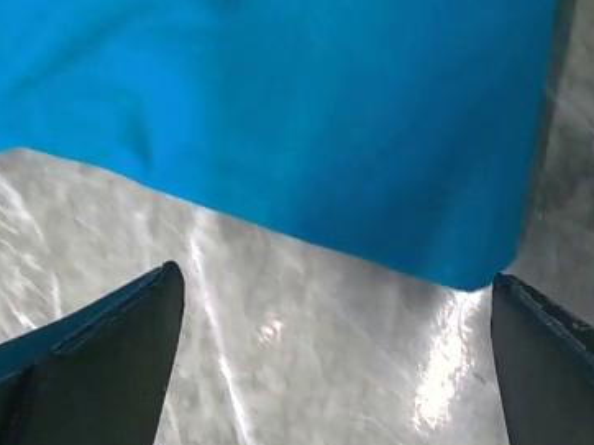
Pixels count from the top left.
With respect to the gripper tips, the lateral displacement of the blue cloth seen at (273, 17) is 0.7 inches to the left.
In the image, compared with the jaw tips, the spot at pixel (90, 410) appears lower.
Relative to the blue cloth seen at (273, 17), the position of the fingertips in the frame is lower.
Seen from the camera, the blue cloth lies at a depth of 6.7 inches.
